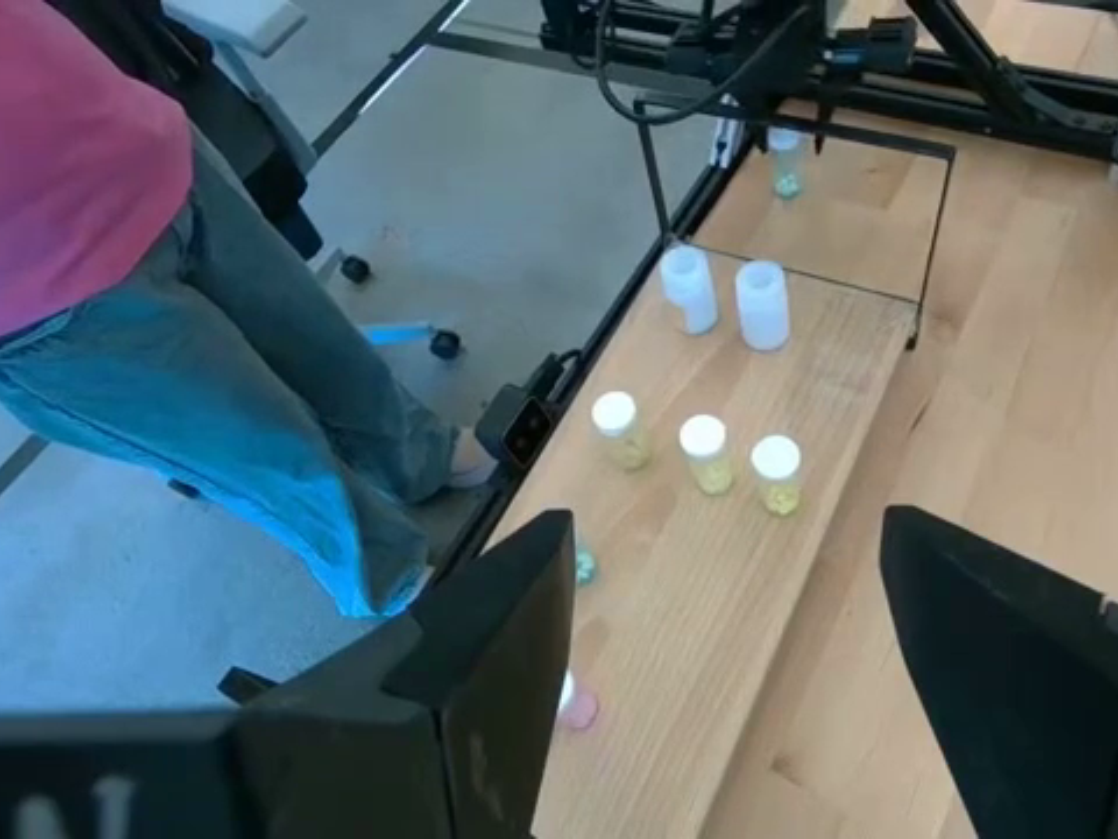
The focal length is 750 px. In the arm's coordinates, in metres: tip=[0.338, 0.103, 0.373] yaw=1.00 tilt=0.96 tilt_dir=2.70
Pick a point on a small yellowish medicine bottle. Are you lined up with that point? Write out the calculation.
Small yellowish medicine bottle: at (704, 432)
Going straight down, the gripper lands at: (807, 816)
Offset right in the picture ≈ -0.038 m
Offset up in the picture ≈ 0.186 m
Picture right, in the arm's axes = (cos(yaw), sin(yaw)) = (cos(1.00), sin(1.00)) = (0.540, 0.841)
Picture up, in the arm's axes = (-sin(yaw), cos(yaw)) = (-0.841, 0.540)
Move = offset right * picture right + offset up * picture up = -0.038 * (0.540, 0.841) + 0.186 * (-0.841, 0.540) = (-0.177, 0.068) m
Goal = tip + move = (0.338, 0.103) + (-0.177, 0.068) = (0.161, 0.171) m
Length of the move = sqrt((-0.177)^2 + 0.068^2) = 0.190 m
Lined up (within 0.02 m)? 0.190 >= 0.02, so no
